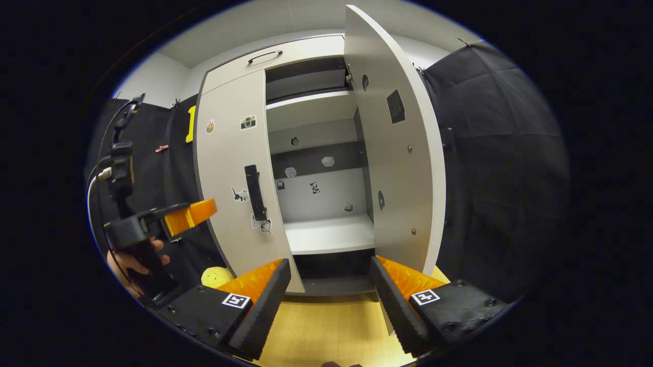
The surface at <447, 105> has a depth from the camera of 64.6 centimetres.
The surface at <226, 190> is at a depth of 36.7 centimetres.
The surface at <365, 99> appears at a camera distance of 26.3 centimetres.
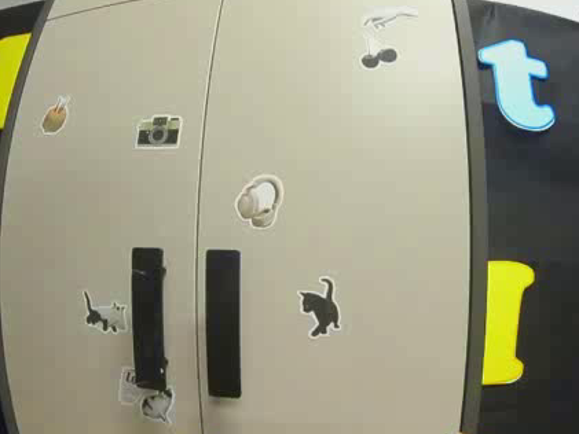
The surface at <194, 140> has a depth from the camera of 41.7 centimetres.
The surface at <567, 397> is at a depth of 79.7 centimetres.
The surface at <572, 44> appears at a camera distance of 89.6 centimetres.
